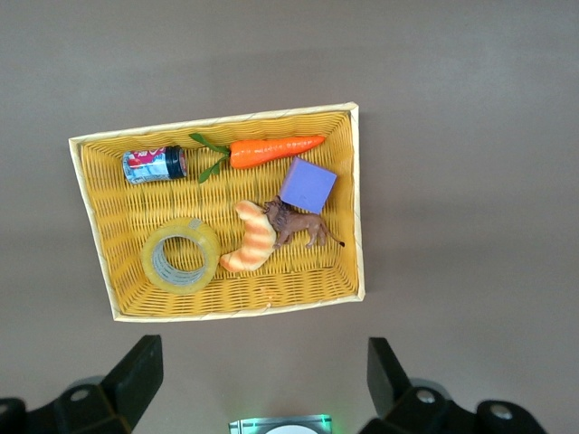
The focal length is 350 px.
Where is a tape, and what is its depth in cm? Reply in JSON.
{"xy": [169, 279], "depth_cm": 53.8}
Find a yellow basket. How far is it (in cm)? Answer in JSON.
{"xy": [300, 278], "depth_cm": 57.4}
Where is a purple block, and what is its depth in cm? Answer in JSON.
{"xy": [306, 187], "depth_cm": 49.2}
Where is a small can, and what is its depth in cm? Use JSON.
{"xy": [164, 163], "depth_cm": 48.7}
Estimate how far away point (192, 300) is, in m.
0.560
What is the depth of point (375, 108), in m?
0.528
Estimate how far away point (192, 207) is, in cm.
55.5
